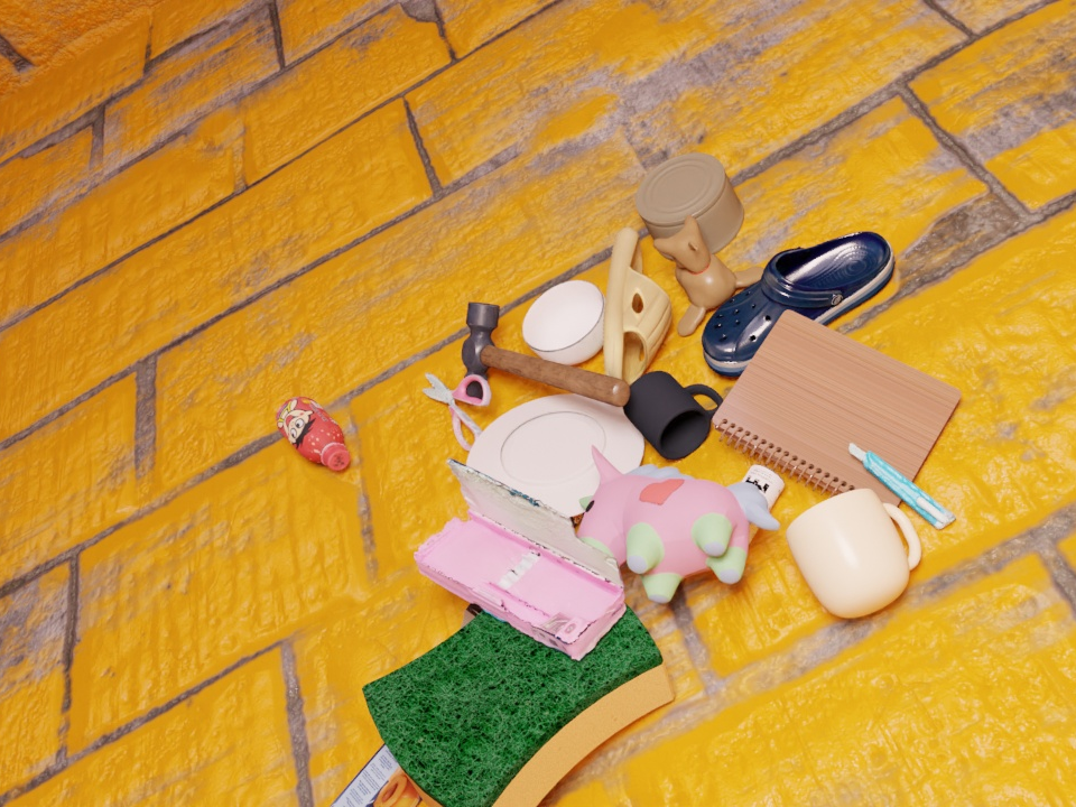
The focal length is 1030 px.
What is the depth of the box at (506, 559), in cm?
99.7
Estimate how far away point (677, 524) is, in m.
0.964
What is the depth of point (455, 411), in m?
1.316
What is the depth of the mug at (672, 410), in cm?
116.6
